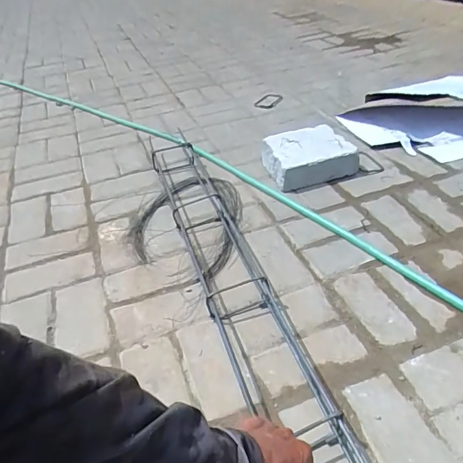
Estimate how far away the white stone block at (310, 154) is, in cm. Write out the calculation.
Endpoints: (265, 168), (356, 146)
Real size ≈ 26.6 cm
Size in the image = √((356 − 265)² + (168 − 146)²) = 94 px
Focal length ≈ 420 px
Depth = focal length × real size ÷ size in the image = 420 × 26.6 ÷ 94 = 118.9 cm
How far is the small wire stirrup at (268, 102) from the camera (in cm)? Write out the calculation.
Endpoints: (254, 105), (282, 96)
Real size ≈ 12.0 cm
Size in the image = √((282 − 254)² + (105 − 96)²) = 29 px
Depth = focal length × real size ÷ size in the image = 420 × 12.0 ÷ 29 = 173.8 cm
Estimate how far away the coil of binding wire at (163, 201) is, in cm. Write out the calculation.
Endpoints: (136, 221), (240, 220)
Real size ≈ 26.7 cm
Size in the image = √((240 − 136)² + (221 − 220)²) = 104 px
Depth = focal length × real size ÷ size in the image = 420 × 26.7 ÷ 104 = 107.8 cm
